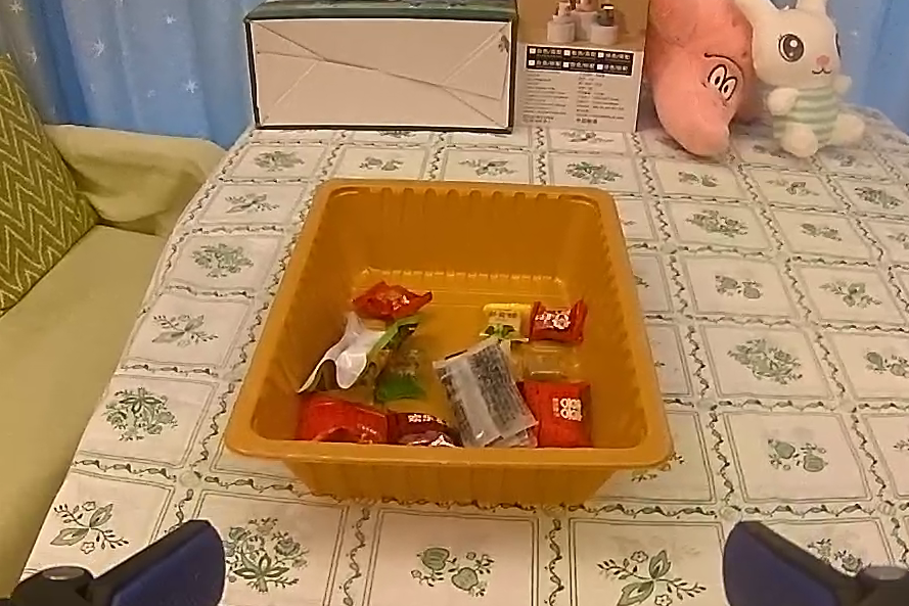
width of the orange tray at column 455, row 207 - 22 centimetres.
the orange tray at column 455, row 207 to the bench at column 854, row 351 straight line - 31 centimetres.
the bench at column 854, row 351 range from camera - 52 centimetres.
